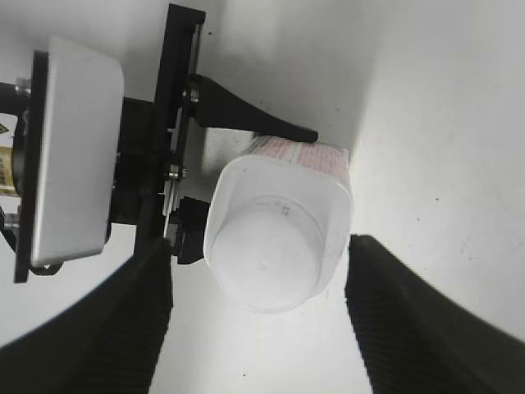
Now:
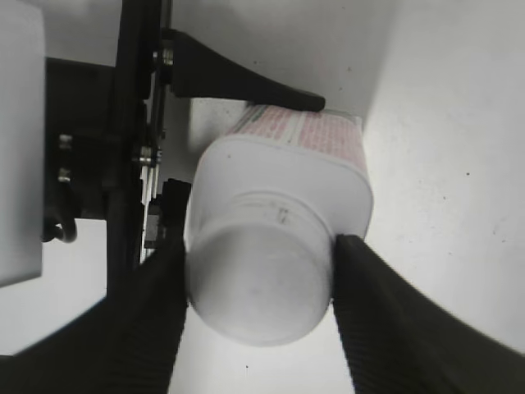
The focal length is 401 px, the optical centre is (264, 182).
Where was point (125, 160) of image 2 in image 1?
[159, 174]
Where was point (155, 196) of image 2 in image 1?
[174, 209]
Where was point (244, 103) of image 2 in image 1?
[252, 134]
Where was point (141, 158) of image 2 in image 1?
[170, 174]
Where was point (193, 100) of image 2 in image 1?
[208, 132]
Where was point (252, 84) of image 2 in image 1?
[259, 119]
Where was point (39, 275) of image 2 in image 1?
[99, 252]
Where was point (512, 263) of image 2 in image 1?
[477, 277]
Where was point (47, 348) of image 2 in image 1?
on the gripper
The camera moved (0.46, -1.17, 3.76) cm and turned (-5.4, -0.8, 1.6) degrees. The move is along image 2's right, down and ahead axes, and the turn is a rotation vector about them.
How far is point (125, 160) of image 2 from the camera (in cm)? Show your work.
Match in image 1: (159, 174)
Lens distortion: small
Corrected for the turn = (159, 174) rotated by (5.4, 0.8, -1.6) degrees = (164, 139)
Shift in x = 164 - 125 = 39 px
Pixels from centre = 164 - 264 = -100 px
Depth = (focal length × move right - pixels from centre × move ahead) / shift = (401 × 0.46 - (-100) × 3.76) / 39 = (184.46 - (-376)) / 39 = 560.46 / 39 = 14.4 cm
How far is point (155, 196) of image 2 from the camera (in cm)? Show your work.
Match in image 1: (174, 209)
Lens distortion: small
Corrected for the turn = (174, 209) rotated by (5.4, 0.8, -1.6) degrees = (180, 174)
Shift in x = 180 - 155 = 25 px
Pixels from centre = 180 - 264 = -84 px
Depth = (focal length × move right - pixels from centre × move ahead) / shift = (401 × 0.46 - (-84) × 3.76) / 25 = (184.46 - (-315.84)) / 25 = 500.3 / 25 = 20.0 cm
